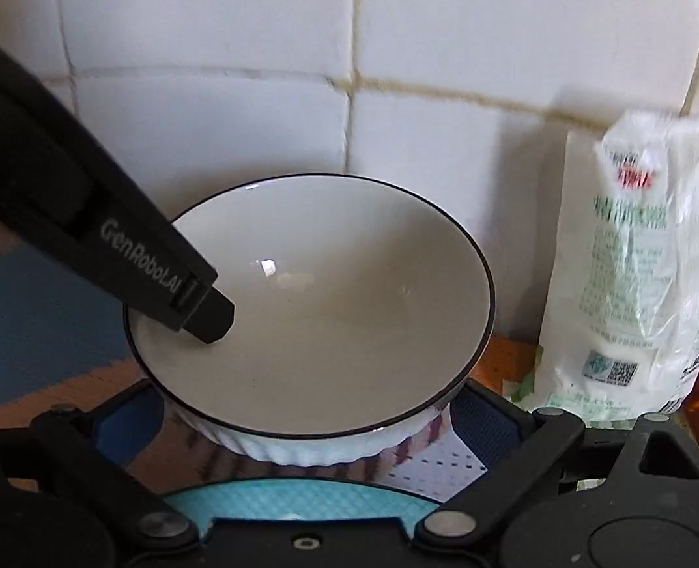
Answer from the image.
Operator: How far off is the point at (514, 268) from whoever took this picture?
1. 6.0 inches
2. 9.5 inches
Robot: 2.
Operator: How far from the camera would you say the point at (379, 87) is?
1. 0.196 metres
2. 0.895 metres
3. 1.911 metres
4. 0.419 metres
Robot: 1.
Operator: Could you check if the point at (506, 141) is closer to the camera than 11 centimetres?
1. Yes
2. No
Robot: 2.
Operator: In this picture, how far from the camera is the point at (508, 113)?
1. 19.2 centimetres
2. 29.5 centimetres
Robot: 1.
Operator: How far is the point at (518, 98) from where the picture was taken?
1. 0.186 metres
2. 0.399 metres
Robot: 1.
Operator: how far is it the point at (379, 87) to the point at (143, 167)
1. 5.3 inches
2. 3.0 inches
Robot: 1.
